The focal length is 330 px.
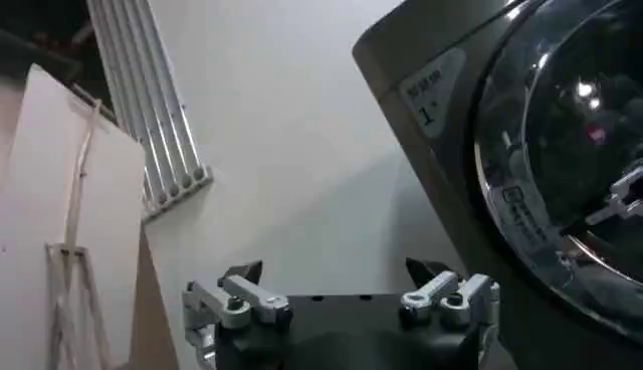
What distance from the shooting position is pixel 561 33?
0.477m

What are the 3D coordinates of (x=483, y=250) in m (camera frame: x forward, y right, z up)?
(0.539, 0.263, -0.100)

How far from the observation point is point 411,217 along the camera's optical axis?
1.302m

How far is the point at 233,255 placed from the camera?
162.5 cm

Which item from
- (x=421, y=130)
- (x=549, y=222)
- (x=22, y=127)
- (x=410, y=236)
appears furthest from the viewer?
(x=410, y=236)

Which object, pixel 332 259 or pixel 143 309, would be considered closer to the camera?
pixel 332 259

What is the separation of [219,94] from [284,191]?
2.247ft

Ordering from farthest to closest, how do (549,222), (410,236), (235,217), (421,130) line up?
(235,217) → (410,236) → (421,130) → (549,222)

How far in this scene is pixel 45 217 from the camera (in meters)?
0.982

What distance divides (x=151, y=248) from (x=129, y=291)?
616 mm

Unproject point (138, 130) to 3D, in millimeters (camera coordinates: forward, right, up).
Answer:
(1992, -1113, 357)

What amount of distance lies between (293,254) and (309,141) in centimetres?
52.0

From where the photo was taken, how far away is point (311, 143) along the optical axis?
1520 mm

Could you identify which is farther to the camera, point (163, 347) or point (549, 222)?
point (163, 347)

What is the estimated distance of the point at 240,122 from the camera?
1699 mm

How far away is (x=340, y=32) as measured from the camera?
1.523 meters

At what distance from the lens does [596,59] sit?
501 mm

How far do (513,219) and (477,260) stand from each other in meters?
0.113

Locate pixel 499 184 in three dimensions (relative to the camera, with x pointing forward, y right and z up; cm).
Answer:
(48.2, 25.9, 0.7)

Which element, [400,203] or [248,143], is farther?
[248,143]

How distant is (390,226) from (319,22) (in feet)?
3.330

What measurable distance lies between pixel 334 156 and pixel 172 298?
1154mm

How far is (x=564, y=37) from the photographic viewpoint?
47.7cm
